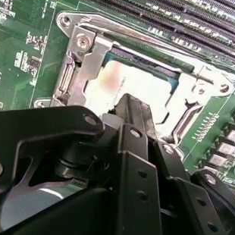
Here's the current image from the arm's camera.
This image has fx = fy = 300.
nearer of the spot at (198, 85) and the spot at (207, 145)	the spot at (198, 85)
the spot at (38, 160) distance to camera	0.100 m
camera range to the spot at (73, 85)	0.174 m
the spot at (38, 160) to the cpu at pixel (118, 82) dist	0.082 m
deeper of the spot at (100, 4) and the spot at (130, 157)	the spot at (100, 4)
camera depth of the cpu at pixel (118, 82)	0.169 m
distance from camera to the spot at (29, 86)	0.184 m
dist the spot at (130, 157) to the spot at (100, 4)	0.089 m
